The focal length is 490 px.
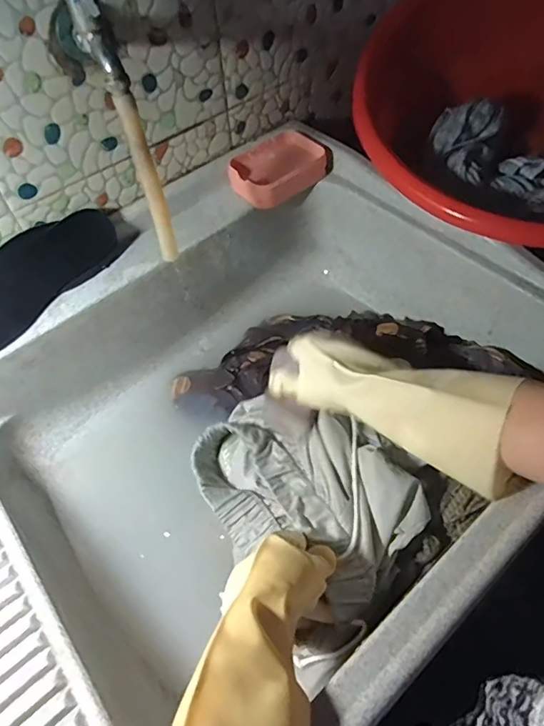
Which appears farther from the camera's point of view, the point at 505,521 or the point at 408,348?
the point at 408,348

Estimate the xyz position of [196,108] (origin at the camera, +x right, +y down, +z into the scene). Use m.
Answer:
(-0.093, -0.312, 0.608)

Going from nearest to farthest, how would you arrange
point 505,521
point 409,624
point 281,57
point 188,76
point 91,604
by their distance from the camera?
1. point 409,624
2. point 505,521
3. point 91,604
4. point 188,76
5. point 281,57

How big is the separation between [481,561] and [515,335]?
0.30 m

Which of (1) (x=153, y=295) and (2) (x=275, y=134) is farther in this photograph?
(2) (x=275, y=134)

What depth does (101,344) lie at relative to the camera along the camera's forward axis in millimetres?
620

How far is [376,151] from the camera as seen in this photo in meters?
0.63

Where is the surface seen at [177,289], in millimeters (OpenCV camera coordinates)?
(-120, -93, 626)

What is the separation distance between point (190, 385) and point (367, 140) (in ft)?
1.31

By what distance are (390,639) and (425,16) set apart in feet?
2.79

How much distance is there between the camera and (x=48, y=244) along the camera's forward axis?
57.5 cm

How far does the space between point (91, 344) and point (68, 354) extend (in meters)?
0.03

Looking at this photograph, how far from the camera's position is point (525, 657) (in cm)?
64.7

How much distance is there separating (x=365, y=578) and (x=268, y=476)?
15.2 cm

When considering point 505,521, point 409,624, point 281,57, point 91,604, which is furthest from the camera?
point 281,57

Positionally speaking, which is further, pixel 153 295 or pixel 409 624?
pixel 153 295

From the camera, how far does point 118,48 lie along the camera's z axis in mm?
507

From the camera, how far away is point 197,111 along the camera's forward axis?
0.61 metres

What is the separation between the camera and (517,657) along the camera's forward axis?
648 mm

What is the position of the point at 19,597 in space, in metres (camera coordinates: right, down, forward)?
(-0.222, 0.207, 0.436)

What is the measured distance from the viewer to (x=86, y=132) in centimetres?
53.9

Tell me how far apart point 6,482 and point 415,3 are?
870 millimetres

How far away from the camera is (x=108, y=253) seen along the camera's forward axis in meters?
0.60
